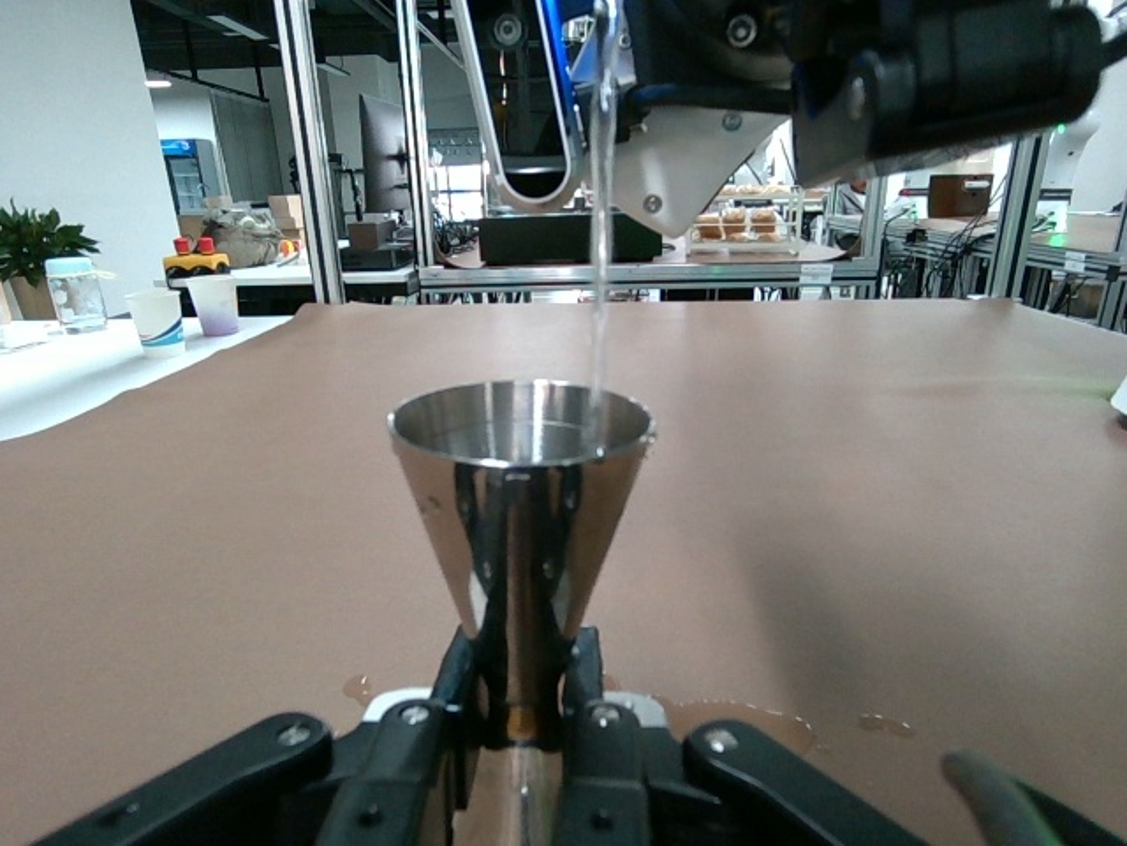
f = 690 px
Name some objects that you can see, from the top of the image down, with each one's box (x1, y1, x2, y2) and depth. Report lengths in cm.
- clear jar: [44, 257, 107, 333]; 111.9 cm
- paper cup: [187, 275, 239, 337]; 106.8 cm
- paper cup: [125, 289, 185, 358]; 93.1 cm

